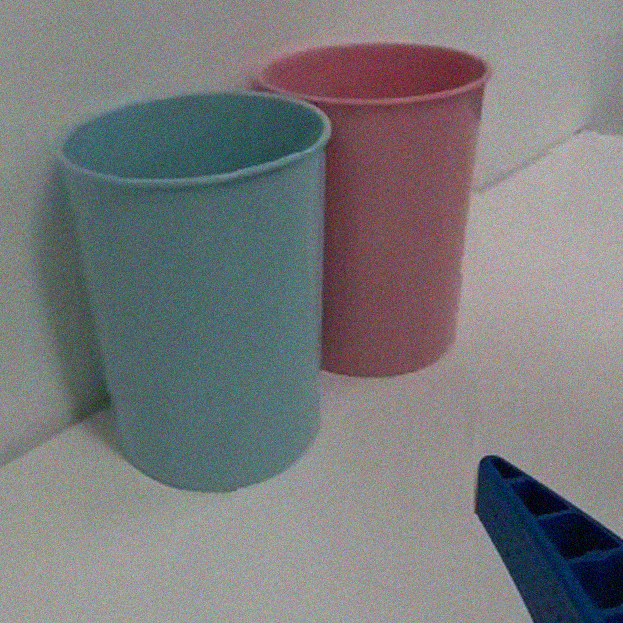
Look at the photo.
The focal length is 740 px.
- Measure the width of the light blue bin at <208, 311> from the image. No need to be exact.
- 0.15 m
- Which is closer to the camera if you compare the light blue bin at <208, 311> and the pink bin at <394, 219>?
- The light blue bin
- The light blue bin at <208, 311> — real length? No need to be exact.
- 0.27 m
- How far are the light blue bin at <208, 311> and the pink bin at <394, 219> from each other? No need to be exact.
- 0.17 m
